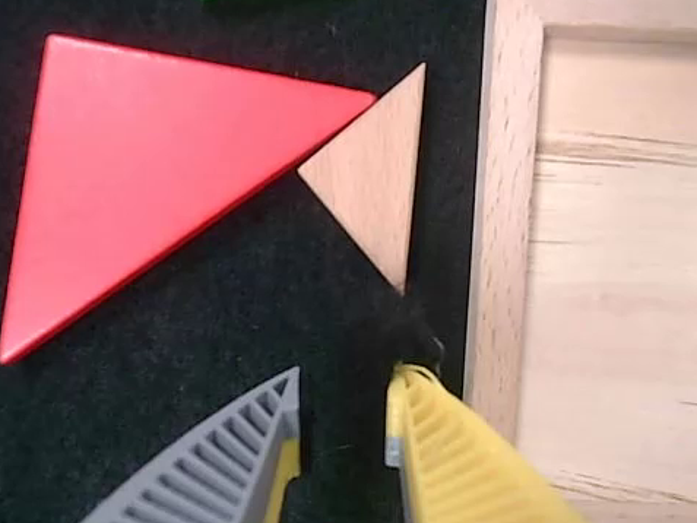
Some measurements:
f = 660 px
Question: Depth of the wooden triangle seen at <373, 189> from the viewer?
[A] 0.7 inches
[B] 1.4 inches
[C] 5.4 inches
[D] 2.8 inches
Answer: [C]

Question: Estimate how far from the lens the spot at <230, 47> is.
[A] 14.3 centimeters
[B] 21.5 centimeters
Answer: [A]

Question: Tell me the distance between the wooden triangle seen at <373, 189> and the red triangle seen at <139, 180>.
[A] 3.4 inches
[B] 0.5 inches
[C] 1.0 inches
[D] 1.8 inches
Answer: [D]

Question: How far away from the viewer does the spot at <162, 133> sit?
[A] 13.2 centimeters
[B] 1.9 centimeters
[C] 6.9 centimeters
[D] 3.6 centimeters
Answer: [A]

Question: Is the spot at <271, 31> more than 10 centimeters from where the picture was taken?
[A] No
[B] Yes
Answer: [B]

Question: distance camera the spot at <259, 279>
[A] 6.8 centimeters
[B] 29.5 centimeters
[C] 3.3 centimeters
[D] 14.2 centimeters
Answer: [D]

